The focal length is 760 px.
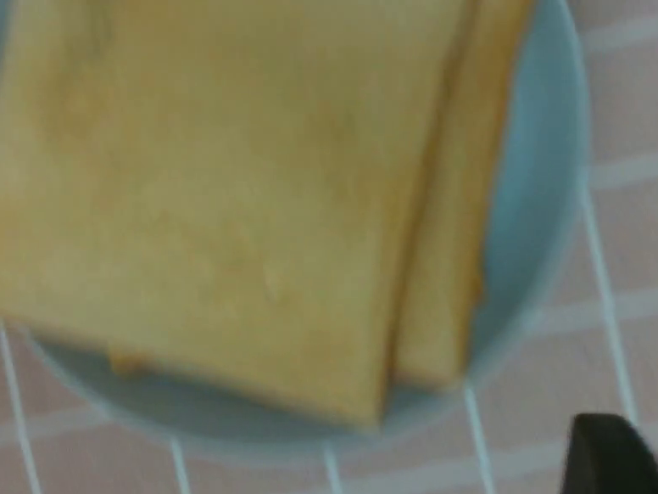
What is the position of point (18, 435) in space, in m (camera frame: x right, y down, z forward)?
(-0.102, 0.062, 0.257)

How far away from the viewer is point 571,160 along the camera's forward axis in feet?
0.74

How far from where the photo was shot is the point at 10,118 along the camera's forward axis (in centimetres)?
20.9

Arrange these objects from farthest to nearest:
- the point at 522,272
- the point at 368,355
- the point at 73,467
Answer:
the point at 73,467 → the point at 522,272 → the point at 368,355

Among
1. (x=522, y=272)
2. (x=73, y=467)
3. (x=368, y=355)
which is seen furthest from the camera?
(x=73, y=467)

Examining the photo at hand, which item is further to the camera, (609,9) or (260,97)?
(609,9)

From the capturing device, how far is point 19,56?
0.21 m

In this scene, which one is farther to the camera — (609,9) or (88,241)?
(609,9)

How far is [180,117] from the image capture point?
8.26 inches

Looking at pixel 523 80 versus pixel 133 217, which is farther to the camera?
pixel 523 80

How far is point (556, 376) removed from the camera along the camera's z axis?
0.783 ft

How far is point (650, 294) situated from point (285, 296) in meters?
0.12

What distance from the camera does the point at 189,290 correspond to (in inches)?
8.07

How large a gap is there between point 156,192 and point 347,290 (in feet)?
0.19

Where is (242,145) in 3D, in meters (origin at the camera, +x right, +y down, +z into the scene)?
(-0.023, -0.027, 0.210)

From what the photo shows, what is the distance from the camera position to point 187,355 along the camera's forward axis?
204 mm

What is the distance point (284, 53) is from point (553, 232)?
9.2 cm

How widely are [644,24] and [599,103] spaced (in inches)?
1.11

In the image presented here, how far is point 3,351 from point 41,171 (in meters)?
0.08

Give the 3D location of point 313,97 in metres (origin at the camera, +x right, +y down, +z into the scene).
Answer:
(-0.004, -0.040, 0.209)

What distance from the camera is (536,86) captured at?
0.23m

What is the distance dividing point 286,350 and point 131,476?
88 mm

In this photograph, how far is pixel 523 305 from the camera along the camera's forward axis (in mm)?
218
